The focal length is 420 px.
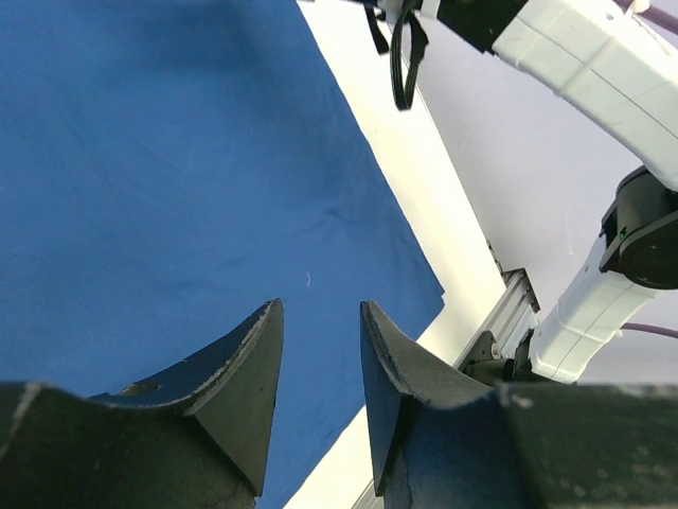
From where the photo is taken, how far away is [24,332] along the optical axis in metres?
0.273

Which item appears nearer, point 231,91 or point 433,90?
point 231,91

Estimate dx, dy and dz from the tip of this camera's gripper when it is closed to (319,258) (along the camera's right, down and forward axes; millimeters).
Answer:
(-14, -18, 314)

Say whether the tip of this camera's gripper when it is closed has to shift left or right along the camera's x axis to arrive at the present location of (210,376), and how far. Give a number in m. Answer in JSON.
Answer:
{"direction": "left", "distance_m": 0.019}

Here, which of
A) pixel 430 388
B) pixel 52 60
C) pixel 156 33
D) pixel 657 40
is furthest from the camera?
pixel 156 33

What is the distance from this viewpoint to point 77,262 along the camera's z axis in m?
0.304

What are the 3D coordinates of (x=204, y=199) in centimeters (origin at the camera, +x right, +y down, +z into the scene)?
(-12.3, -5.5, 38.9)

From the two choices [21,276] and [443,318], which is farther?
[443,318]

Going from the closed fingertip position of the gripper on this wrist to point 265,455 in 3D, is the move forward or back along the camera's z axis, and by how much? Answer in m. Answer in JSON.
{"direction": "back", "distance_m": 0.038}

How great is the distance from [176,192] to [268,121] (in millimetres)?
150

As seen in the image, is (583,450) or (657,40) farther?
(657,40)

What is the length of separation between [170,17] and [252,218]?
217 millimetres

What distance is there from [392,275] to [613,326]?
247 mm

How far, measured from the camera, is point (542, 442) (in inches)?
1.18

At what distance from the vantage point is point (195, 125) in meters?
0.401

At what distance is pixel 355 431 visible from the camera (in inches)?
17.57

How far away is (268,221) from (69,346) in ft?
0.688

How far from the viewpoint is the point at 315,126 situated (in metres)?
0.515

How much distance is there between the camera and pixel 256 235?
1.369 feet

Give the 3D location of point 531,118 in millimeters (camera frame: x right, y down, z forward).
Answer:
(335, -243, 711)

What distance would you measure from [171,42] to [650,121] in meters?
0.413

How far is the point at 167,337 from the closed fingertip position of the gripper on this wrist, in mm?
233

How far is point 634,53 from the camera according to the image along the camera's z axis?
25.2 cm

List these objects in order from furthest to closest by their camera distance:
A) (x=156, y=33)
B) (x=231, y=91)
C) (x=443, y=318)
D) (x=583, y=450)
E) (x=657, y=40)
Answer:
(x=443, y=318) → (x=231, y=91) → (x=156, y=33) → (x=657, y=40) → (x=583, y=450)

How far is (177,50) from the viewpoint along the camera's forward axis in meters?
0.408

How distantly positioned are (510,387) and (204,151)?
1.349 feet

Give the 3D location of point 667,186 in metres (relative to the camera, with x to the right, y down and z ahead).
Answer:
(0.243, -0.054, 0.302)
